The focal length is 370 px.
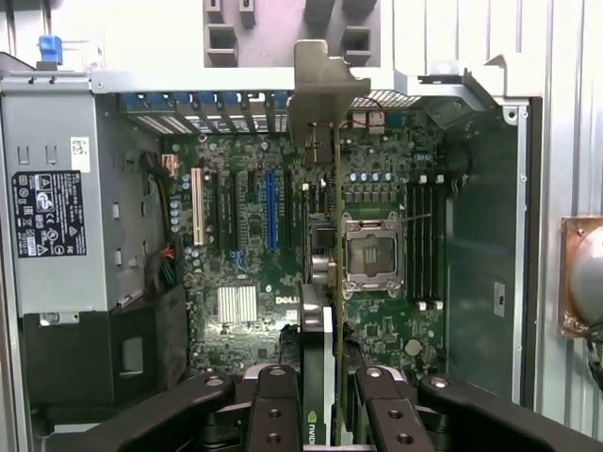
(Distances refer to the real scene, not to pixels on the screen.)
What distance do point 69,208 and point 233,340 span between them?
0.237 metres

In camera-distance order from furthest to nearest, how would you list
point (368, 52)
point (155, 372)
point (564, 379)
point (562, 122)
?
point (564, 379) → point (562, 122) → point (368, 52) → point (155, 372)

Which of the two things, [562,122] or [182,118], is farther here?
[562,122]

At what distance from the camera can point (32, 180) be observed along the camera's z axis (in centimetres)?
27.2

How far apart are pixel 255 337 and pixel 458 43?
0.432 metres

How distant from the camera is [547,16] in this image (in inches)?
17.92

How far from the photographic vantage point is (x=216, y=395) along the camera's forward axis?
3.64 inches

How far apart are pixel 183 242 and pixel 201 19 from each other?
0.260 m

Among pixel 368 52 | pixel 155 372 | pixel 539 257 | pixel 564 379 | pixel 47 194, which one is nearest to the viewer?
pixel 47 194

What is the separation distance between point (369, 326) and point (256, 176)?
0.731ft

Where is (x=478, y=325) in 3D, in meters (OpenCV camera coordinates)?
(0.180, 0.097, 0.374)

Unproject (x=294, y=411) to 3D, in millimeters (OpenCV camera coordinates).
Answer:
(-1, 42, 85)

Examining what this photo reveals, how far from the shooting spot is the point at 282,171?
1.401 ft

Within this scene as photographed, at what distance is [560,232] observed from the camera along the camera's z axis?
477mm

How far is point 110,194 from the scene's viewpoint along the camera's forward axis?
0.970ft

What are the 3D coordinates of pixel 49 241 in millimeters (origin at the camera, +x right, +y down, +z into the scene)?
(-189, 9, 277)

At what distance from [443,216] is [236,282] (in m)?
0.256

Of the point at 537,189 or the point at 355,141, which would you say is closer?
the point at 537,189

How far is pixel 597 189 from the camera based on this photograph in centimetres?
47.7

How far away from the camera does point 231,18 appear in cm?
42.3

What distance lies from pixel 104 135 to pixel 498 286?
35.7 centimetres

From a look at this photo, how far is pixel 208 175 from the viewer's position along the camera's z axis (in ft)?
1.371

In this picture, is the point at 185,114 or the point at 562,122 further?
the point at 562,122
